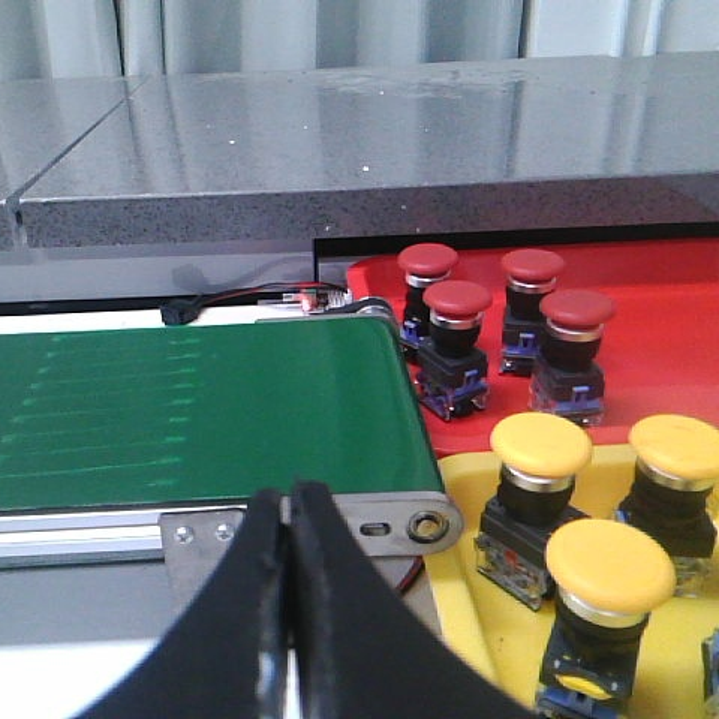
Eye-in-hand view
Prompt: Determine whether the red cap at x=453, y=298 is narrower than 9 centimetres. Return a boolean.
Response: true

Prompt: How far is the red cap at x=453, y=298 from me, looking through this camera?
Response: 41.5 centimetres

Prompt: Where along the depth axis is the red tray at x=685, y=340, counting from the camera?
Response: 51.3 centimetres

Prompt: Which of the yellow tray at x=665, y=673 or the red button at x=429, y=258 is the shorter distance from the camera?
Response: the yellow tray

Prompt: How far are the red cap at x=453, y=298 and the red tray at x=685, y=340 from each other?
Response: 20.8 centimetres

